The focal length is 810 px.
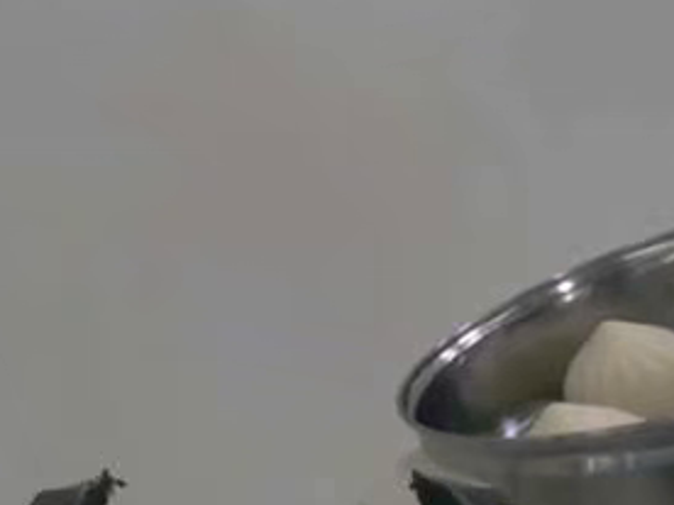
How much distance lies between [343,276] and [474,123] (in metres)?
0.166

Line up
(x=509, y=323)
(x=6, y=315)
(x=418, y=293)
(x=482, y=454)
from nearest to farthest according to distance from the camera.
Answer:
(x=482, y=454), (x=509, y=323), (x=6, y=315), (x=418, y=293)

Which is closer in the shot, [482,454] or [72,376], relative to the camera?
[482,454]

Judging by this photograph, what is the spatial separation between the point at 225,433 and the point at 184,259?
0.489 ft

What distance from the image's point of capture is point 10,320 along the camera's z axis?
0.601 metres

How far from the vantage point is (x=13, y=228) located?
0.597 metres

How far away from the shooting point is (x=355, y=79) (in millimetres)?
662

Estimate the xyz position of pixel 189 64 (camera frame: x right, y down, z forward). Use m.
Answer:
(-0.116, -0.146, 0.626)

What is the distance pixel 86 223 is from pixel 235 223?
11.8 cm

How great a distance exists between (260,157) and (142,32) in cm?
13.1

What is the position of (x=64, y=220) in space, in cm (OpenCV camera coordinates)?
(-21.3, -2.5, 60.8)

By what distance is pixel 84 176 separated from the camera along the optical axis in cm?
61.0

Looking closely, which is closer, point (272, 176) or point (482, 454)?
point (482, 454)

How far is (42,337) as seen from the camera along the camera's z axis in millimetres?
609

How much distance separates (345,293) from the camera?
675mm

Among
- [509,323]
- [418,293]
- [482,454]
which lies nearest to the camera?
[482,454]

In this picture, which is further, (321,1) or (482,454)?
(321,1)

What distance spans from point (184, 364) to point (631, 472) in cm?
41.2

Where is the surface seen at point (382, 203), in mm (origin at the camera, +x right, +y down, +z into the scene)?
(34, -39, 676)

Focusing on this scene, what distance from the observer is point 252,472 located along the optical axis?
26.26 inches

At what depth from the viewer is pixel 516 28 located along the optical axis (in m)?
0.692

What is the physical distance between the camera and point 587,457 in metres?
0.306

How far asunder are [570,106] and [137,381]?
424mm
